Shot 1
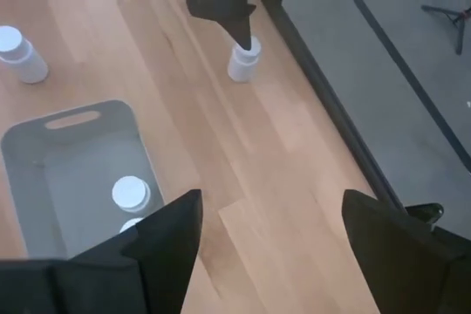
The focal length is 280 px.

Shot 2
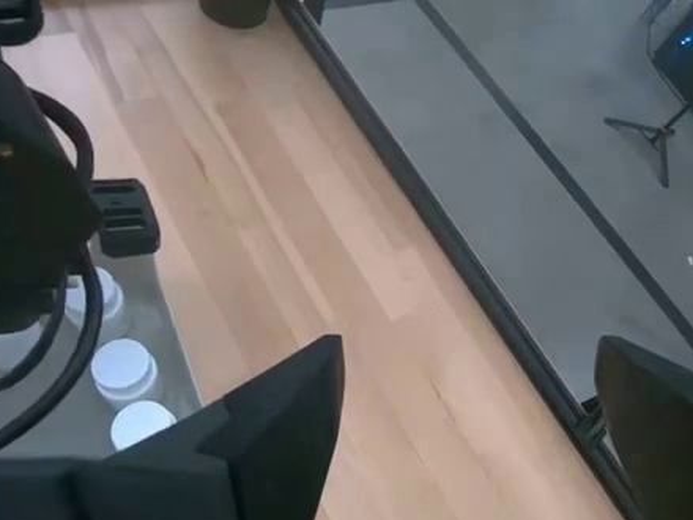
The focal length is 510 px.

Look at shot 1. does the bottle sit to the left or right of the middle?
left
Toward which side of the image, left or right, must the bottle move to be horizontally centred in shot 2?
right
